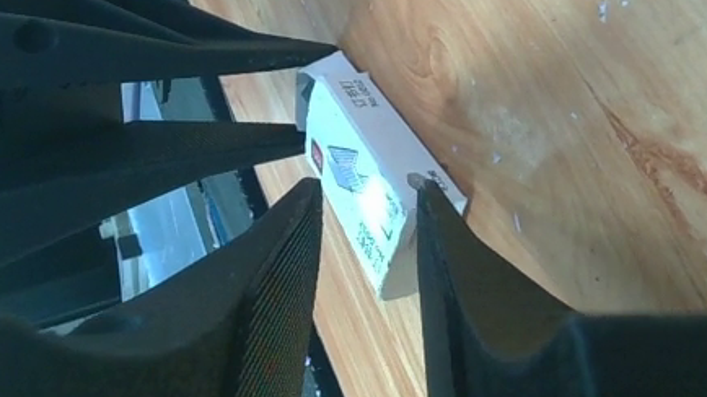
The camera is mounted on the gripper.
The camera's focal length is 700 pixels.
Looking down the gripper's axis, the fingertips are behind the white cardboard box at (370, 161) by 17 millimetres.
